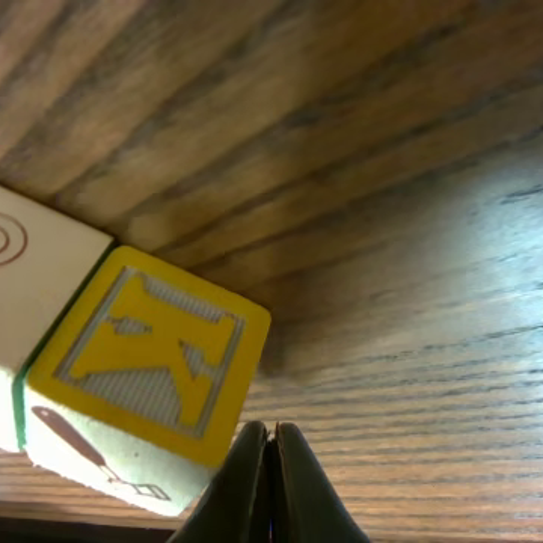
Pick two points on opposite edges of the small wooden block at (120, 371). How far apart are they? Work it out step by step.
True size ≈ 3.1 cm
Opposite edges: (49, 340), (235, 422)
Apparent size = √((235 - 49)² + (422 - 340)²) = 203 px
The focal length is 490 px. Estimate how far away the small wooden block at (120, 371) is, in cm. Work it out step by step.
Depth = focal length × true size / apparent size = 490 × 3.1 / 203 = 7.5 cm
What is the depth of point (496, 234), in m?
0.065
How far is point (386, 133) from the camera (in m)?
0.059
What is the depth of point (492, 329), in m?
0.078
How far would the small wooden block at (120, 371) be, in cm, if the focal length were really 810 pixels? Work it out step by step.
Depth = focal length × true size / apparent size = 810 × 3.1 / 203 = 12.4 cm
